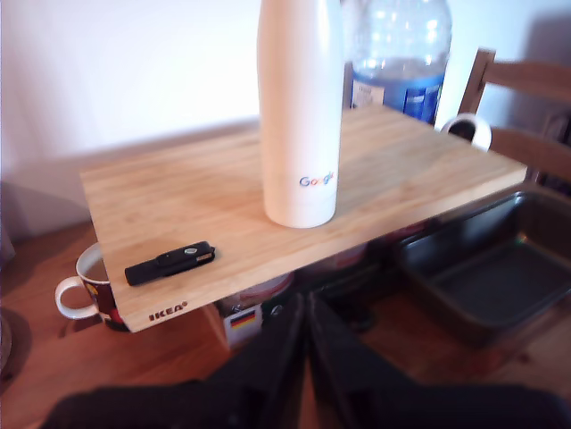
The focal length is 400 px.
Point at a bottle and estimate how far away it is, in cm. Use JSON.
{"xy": [300, 31], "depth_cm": 29.9}
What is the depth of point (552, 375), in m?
0.42
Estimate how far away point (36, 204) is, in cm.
59.6
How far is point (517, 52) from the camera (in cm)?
96.4
